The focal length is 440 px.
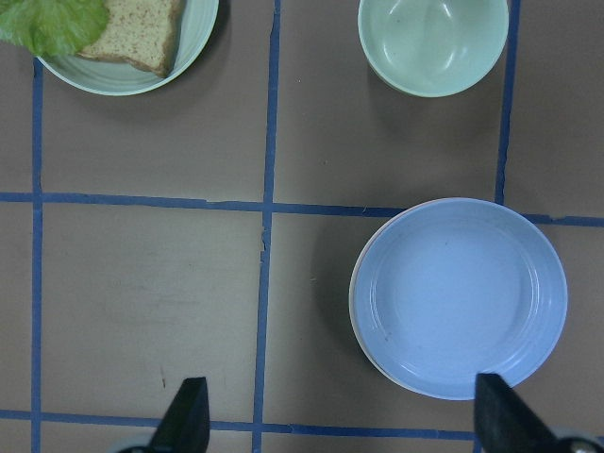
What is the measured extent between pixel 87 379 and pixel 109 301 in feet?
0.302

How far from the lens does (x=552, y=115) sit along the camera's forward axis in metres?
0.455

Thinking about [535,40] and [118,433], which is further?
[118,433]

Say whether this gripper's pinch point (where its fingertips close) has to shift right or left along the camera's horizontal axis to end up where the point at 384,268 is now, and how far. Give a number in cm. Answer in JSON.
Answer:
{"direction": "right", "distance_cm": 7.0}

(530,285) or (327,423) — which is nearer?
(530,285)

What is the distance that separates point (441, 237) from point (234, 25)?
0.305 meters

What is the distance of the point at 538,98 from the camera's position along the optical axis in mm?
454

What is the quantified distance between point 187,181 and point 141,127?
0.074 m

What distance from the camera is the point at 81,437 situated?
483 mm

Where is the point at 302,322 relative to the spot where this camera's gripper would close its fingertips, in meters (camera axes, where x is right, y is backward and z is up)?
(-0.016, -0.313, -0.046)

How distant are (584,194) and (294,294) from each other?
0.326 m

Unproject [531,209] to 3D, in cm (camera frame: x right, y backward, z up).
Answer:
(24.0, -46.4, 1.8)

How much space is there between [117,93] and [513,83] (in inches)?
15.87

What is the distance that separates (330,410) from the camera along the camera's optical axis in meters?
0.480

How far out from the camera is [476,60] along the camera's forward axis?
41.5 centimetres

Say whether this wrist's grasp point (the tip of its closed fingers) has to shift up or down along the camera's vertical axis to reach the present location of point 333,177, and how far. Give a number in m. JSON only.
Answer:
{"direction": "up", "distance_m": 0.109}

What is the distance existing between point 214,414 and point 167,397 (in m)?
0.055

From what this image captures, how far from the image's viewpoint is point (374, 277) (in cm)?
45.3

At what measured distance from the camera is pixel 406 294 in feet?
1.517

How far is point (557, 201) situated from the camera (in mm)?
463

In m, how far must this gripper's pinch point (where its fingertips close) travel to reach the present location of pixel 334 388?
0.341

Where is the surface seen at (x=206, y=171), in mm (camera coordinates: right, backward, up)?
(-105, -460, 57)

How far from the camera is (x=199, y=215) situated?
1.520 feet

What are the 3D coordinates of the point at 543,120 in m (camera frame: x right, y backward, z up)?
(0.248, -0.456, 0.110)
